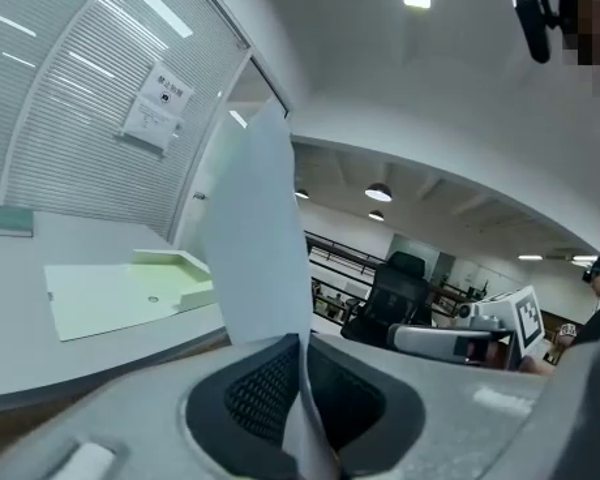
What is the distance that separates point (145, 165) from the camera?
102.2cm

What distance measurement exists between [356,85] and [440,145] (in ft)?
4.276

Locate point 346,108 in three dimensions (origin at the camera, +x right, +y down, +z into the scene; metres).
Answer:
(0.569, -1.625, 2.129)

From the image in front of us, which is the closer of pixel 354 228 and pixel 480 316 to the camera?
pixel 480 316

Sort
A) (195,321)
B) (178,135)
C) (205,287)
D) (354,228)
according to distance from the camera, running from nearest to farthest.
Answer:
(195,321)
(205,287)
(178,135)
(354,228)

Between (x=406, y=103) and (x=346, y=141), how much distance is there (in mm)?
907

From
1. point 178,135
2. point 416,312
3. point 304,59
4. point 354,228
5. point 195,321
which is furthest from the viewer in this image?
point 354,228

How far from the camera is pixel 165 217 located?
4.240 ft

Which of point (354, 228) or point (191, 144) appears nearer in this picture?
point (191, 144)

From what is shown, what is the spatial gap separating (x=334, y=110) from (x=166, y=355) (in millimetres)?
2724

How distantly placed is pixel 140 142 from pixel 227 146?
1.554m

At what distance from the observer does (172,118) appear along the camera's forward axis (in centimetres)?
103.8

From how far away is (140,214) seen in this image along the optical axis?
3.631ft

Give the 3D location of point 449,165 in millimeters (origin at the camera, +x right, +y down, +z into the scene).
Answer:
(1602, -805, 1731)

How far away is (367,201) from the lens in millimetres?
5364

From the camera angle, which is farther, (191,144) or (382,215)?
(382,215)

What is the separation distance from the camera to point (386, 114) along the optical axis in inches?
77.62

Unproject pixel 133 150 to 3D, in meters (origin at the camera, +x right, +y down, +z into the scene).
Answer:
(-1.003, -0.535, 0.918)

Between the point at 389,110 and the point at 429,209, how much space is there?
3.913 meters

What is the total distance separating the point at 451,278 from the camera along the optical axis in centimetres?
500.3

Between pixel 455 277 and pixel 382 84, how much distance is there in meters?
5.651

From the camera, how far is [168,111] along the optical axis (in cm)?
99.3

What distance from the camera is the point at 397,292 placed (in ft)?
5.553
